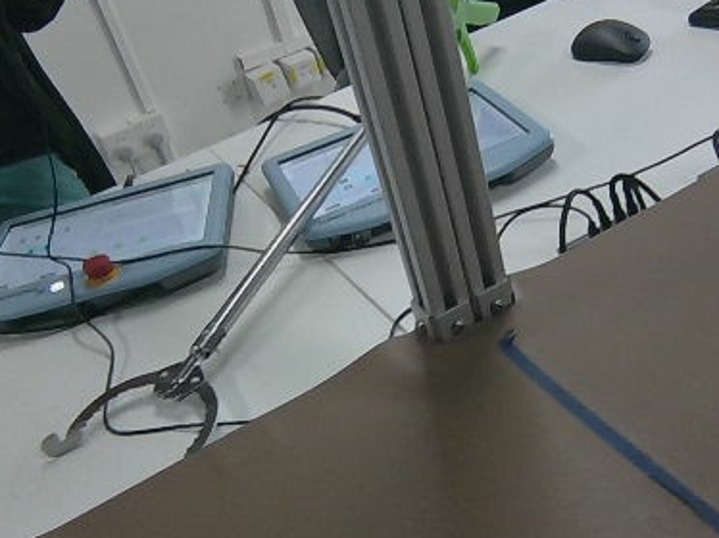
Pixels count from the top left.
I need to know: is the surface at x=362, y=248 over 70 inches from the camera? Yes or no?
No
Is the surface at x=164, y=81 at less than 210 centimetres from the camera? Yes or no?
No
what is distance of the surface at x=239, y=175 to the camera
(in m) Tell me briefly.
The depth of the surface at x=239, y=175 is 1.155 metres.
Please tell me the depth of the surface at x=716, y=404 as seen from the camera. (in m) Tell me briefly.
In camera coordinates, the surface at x=716, y=404 has a depth of 0.501 metres.
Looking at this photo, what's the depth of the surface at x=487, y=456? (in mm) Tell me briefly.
The camera sees the surface at x=487, y=456 at a depth of 513 millimetres.
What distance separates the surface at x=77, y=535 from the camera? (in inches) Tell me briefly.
Seen from the camera, the surface at x=77, y=535 lies at a depth of 21.6 inches.
